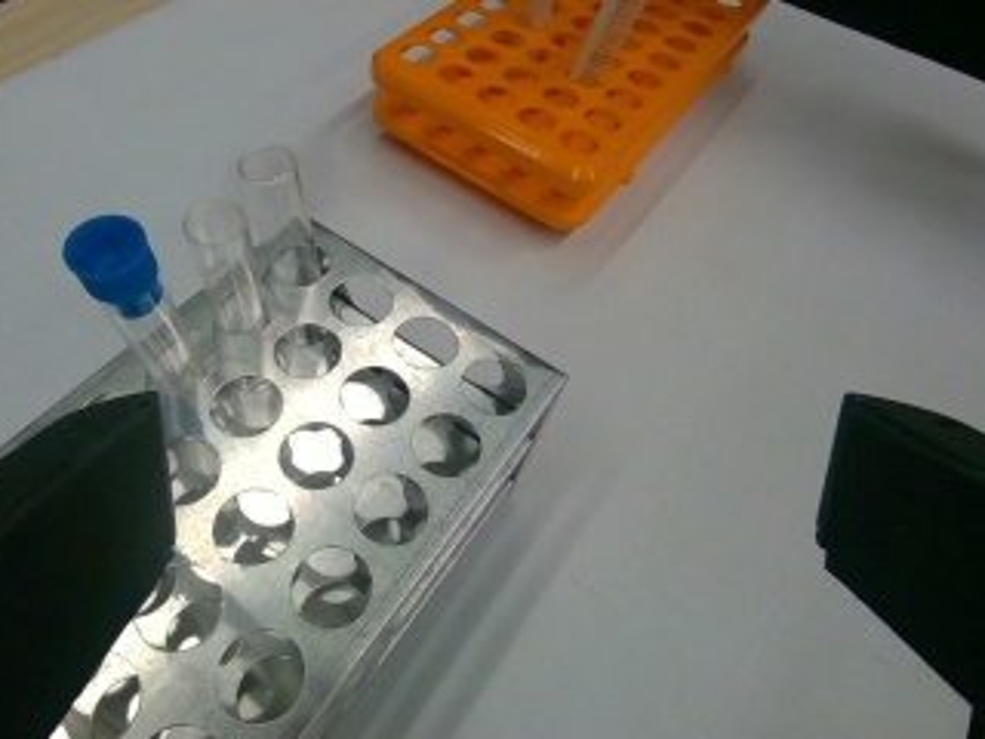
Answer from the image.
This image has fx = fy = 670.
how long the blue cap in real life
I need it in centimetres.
close to 2.1 centimeters
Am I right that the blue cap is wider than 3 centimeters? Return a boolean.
false
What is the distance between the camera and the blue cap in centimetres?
Looks like 13.4 centimeters.
